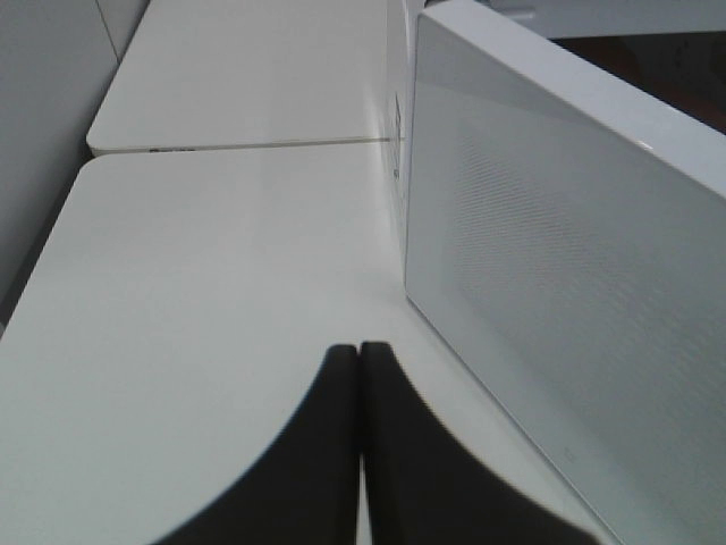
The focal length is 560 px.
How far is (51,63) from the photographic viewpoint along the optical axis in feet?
2.050

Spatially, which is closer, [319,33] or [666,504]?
[666,504]

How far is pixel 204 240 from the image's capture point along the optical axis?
54.5cm

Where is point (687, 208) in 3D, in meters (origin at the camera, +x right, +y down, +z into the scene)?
(0.124, -0.015, 0.215)

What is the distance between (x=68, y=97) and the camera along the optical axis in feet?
2.151

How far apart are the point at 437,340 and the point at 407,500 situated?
0.398 metres

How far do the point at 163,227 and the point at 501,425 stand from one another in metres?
0.366

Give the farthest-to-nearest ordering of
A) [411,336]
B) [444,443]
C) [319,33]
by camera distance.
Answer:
[319,33]
[411,336]
[444,443]

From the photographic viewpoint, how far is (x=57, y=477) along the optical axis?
1.287 ft

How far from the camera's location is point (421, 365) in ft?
1.447

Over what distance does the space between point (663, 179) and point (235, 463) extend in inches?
12.69

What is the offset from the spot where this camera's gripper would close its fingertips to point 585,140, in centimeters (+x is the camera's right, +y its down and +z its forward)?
(9.6, -7.8, 12.0)

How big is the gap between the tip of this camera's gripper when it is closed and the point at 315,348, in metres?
0.341

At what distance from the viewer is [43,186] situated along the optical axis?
23.79 inches

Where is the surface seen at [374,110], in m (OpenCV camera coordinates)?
(0.017, -0.167, 0.685)

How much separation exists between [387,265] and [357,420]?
42.0 cm

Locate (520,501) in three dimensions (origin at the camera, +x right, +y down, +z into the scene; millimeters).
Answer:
(19, 30, 66)

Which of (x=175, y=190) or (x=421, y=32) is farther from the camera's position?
(x=175, y=190)

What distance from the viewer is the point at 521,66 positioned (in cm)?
25.9

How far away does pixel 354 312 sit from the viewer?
18.86 inches

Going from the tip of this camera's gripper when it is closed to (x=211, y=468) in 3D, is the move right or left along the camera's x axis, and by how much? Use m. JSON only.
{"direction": "left", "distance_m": 0.104}

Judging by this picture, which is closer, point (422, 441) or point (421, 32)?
point (422, 441)

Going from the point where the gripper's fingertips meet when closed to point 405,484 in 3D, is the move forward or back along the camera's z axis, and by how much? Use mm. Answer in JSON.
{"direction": "back", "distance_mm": 51}

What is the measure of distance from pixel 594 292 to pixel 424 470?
0.230m

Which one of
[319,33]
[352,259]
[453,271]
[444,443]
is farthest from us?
[319,33]

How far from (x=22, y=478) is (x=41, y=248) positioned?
0.266 meters

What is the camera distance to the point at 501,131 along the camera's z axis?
0.285m
